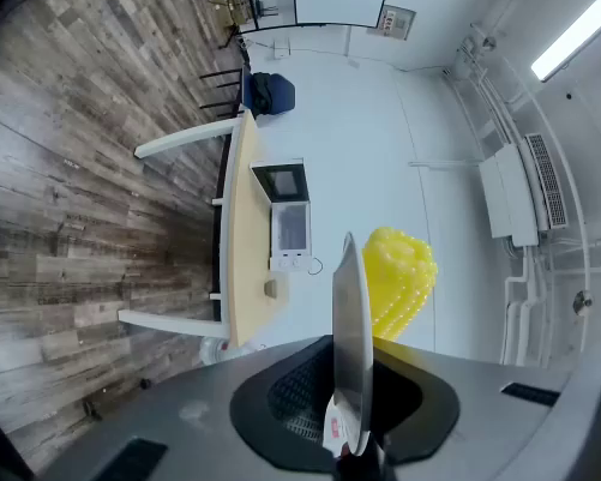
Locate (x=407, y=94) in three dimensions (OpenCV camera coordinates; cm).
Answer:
(122.9, -184.2, 163.0)

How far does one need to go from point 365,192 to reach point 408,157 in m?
0.64

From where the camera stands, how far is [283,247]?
3.357ft

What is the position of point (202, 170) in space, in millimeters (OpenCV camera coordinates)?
(-862, -594, 1469)

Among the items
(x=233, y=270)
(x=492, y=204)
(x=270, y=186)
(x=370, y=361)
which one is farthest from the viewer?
(x=492, y=204)

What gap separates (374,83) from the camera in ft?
5.54

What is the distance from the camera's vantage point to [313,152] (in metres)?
1.64

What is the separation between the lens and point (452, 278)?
1.33 metres

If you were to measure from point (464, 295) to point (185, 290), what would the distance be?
244.9cm

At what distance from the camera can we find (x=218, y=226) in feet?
5.62

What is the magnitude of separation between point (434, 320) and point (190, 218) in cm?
227.7

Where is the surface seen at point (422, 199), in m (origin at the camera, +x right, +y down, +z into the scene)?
(1.158, -0.406, 1.469)

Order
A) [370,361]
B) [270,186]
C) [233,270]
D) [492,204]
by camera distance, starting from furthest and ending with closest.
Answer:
[492,204] > [270,186] > [233,270] > [370,361]

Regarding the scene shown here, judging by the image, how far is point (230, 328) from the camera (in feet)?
1.93

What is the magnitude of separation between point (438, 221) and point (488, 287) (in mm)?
962

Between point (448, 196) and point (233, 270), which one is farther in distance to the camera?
point (448, 196)

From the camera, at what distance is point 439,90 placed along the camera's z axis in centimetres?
159.2

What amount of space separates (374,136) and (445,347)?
2.26 m

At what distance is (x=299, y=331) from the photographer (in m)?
1.45

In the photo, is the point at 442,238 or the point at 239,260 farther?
the point at 442,238

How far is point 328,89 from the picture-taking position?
67.95 inches

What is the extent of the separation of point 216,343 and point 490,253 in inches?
109.07

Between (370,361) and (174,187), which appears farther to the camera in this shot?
(174,187)
